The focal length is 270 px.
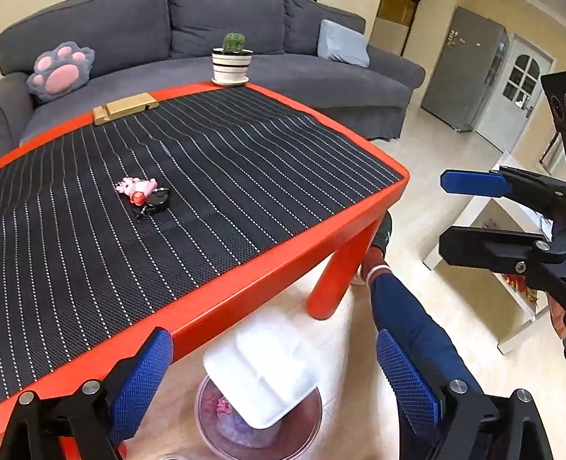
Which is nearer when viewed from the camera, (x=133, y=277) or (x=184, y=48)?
(x=133, y=277)

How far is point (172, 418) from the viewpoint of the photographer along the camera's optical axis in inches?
17.77

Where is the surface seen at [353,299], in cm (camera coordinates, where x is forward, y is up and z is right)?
(76.8, -20.7, 21.7)

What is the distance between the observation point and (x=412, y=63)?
1377 mm

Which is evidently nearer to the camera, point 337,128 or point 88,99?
point 337,128

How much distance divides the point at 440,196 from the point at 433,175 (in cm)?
24.1

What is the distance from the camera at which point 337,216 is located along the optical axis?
0.28 m

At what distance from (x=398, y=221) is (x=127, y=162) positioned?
106.0 cm

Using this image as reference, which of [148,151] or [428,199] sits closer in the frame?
[148,151]

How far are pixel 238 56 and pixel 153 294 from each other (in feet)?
1.78

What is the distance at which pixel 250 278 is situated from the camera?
0.687ft

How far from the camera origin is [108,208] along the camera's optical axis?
0.24 m

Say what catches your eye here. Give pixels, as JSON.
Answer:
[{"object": "white foam tray", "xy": [261, 375]}, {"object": "clear pink trash bin", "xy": [258, 437]}]

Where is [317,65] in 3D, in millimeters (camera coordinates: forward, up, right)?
(1108, 807, 173)

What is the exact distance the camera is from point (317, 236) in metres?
0.26

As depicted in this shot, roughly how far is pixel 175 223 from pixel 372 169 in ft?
0.93

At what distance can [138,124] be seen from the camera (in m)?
0.38

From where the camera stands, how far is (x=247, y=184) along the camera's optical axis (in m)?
0.29
